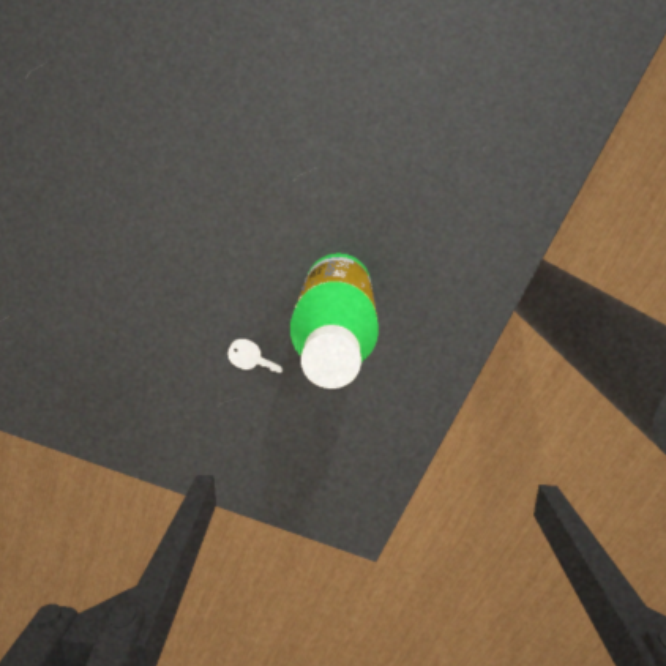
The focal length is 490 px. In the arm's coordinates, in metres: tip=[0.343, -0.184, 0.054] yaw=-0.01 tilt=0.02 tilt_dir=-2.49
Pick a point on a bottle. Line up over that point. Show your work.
Bottle: pixel (335, 321)
Going straight down, the gripper lands at: (362, 336)
Gap right in the image ≈ -0.015 m
Gap up in the image ≈ 0.011 m
Image right, in the arm's axes = (cos(yaw), sin(yaw)) = (cos(-0.01), sin(-0.01)) = (1.000, -0.010)
Image up, in the arm's axes = (-sin(yaw), cos(yaw)) = (0.010, 1.000)
Move = gap right × image right + gap up × image up = -0.015 × (1.000, -0.010) + 0.011 × (0.010, 1.000) = (-0.015, 0.011) m
Goal = tip + move = (0.343, -0.184) + (-0.015, 0.011) = (0.328, -0.173) m
Distance to move = √((-0.015)² + 0.011²) = 0.019 m
Lined up to begin with (within 0.02 m)? 0.019 < 0.02, so yes
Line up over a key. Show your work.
Key: pixel (250, 355)
Going straight down, the gripper lands at: (362, 336)
Gap right in the image ≈ -0.090 m
Gap up in the image ≈ -0.065 m
Image right, in the arm's axes = (cos(yaw), sin(yaw)) = (cos(-0.01), sin(-0.01)) = (1.000, -0.010)
Image up, in the arm's axes = (-sin(yaw), cos(yaw)) = (0.010, 1.000)
Move = gap right × image right + gap up × image up = -0.090 × (1.000, -0.010) + (-0.065) × (0.010, 1.000) = (-0.091, -0.064) m
Goal = tip + move = (0.343, -0.184) + (-0.091, -0.064) = (0.252, -0.248) m
Distance to move = √((-0.091)² + (-0.064)²) = 0.111 m
Lined up to begin with (within 0.02 m)? 0.111 ≥ 0.02, so no
